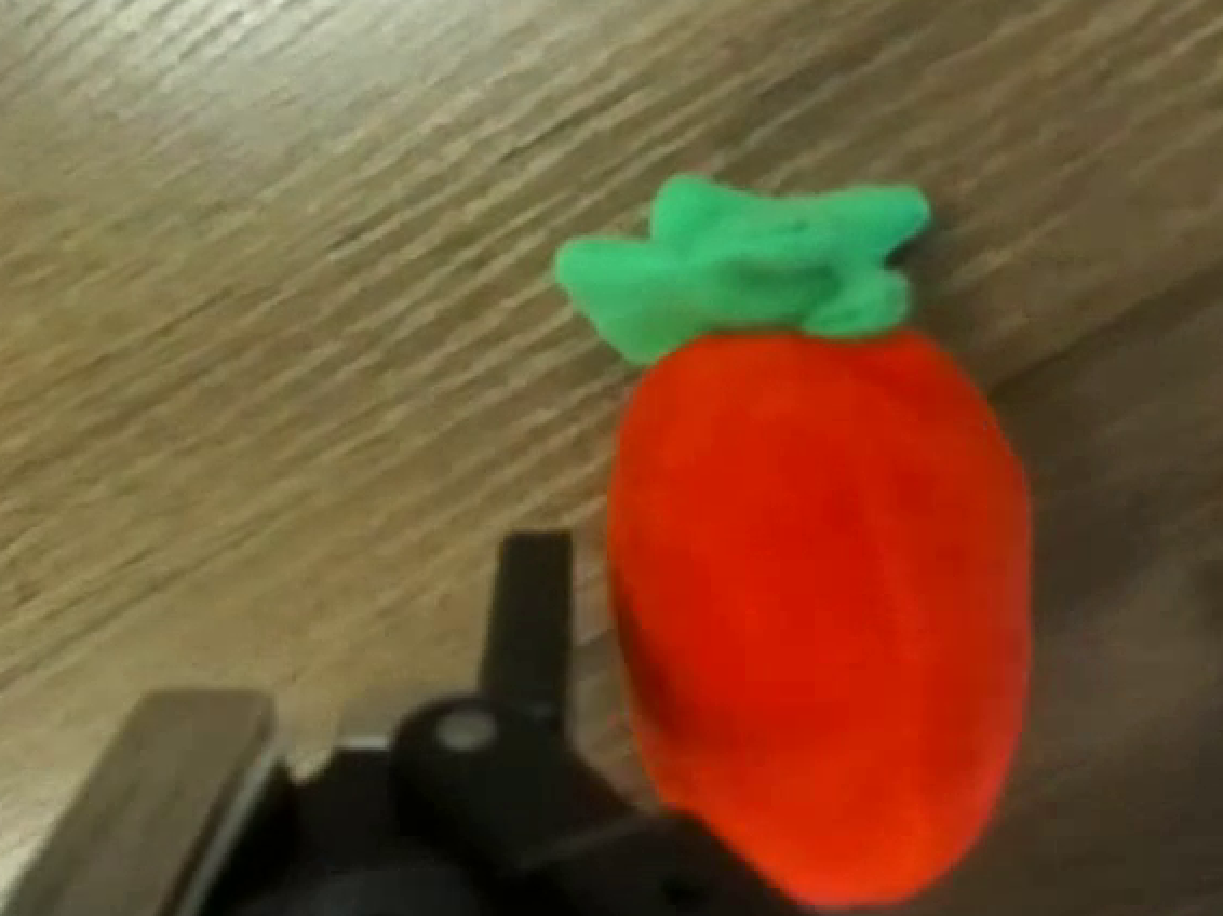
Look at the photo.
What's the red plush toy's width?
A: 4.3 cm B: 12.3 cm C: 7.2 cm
A
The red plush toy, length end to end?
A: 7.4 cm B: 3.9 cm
A
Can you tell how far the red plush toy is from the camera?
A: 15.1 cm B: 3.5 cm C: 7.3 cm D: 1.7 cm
A
